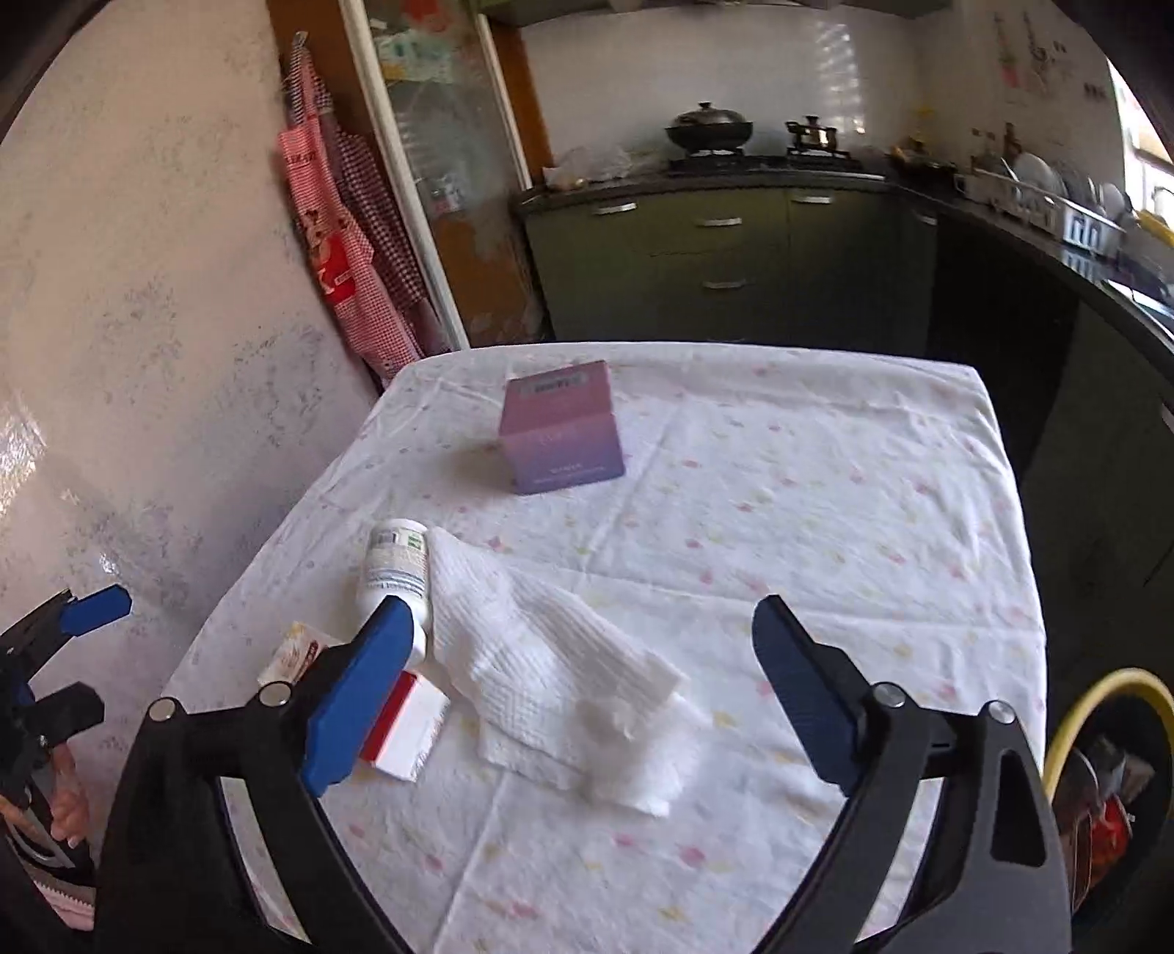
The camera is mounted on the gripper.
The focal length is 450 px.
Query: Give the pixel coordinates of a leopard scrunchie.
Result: Not visible.
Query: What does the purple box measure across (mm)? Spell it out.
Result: Seventy-six millimetres.
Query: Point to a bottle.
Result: (x=397, y=558)
